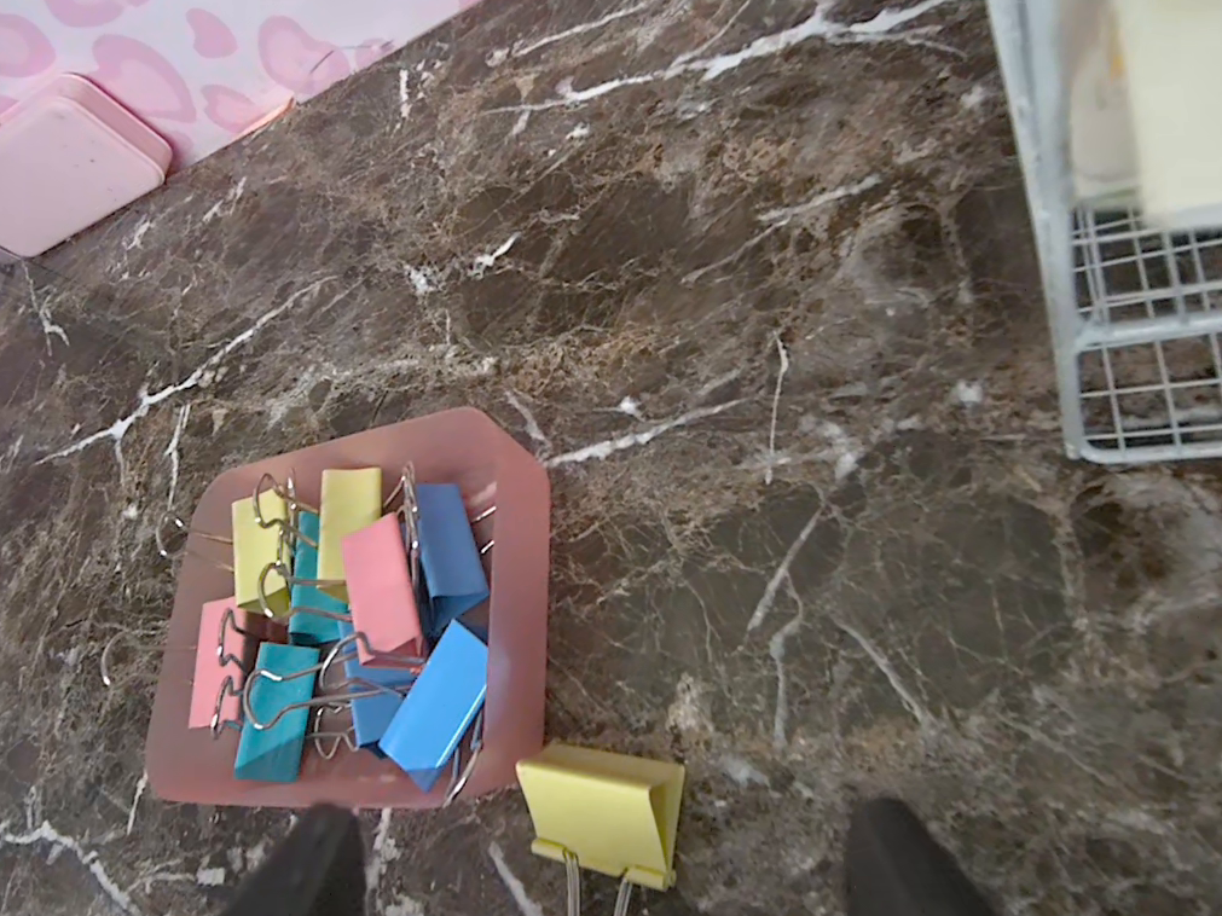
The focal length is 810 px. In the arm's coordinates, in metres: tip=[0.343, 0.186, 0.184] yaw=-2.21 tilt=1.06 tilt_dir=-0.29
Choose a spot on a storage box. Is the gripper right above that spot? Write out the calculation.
Storage box: at (519, 539)
Where the gripper would land: (922, 856)
Gap right in the picture ~ -0.121 m
Gap up in the picture ~ 0.096 m
Picture right, in the arm's axes = (cos(yaw), sin(yaw)) = (cos(-2.21), sin(-2.21)) = (-0.597, -0.803)
Picture up, in the arm's axes = (-sin(yaw), cos(yaw)) = (0.803, -0.597)
Move = gap right * picture right + gap up * picture up = -0.121 * (-0.597, -0.803) + 0.096 * (0.803, -0.597) = (0.149, 0.040) m
New position = tip + move = (0.343, 0.186) + (0.149, 0.040) = (0.492, 0.226) m
Length of the move = sqrt(0.149**2 + 0.040**2) = 0.154 m
Lined up (within 0.02 m)? 0.154 >= 0.02, so no
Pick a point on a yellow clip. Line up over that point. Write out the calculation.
Yellow clip: at (597, 827)
Where the gripper would land: (922, 856)
Gap right in the picture ~ -0.095 m
Gap up in the picture ~ 0.007 m
Picture right, in the arm's axes = (cos(yaw), sin(yaw)) = (cos(-2.21), sin(-2.21)) = (-0.597, -0.803)
Picture up, in the arm's axes = (-sin(yaw), cos(yaw)) = (0.803, -0.597)
Move = gap right * picture right + gap up * picture up = -0.095 * (-0.597, -0.803) + 0.007 * (0.803, -0.597) = (0.062, 0.072) m
New position = tip + move = (0.343, 0.186) + (0.062, 0.072) = (0.405, 0.258) m
Length of the move = sqrt(0.062**2 + 0.072**2) = 0.095 m
Lined up before moving (within 0.02 m)? 0.095 >= 0.02, so no
